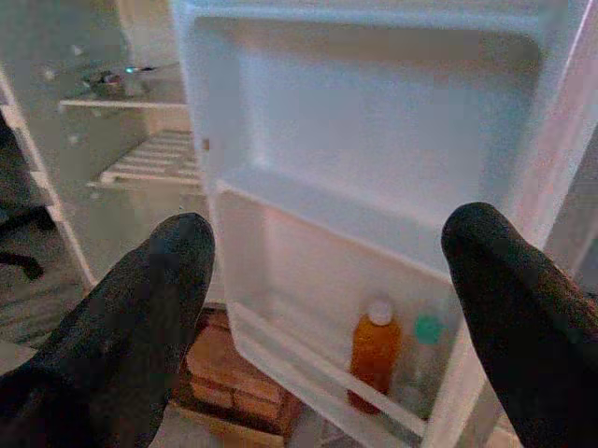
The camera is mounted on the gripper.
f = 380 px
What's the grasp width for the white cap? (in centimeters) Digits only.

3.2

